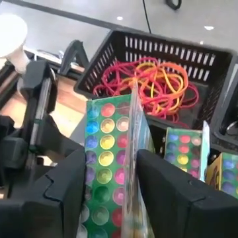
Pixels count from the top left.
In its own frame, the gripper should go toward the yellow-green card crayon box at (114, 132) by 2mm to the left and 15mm up.
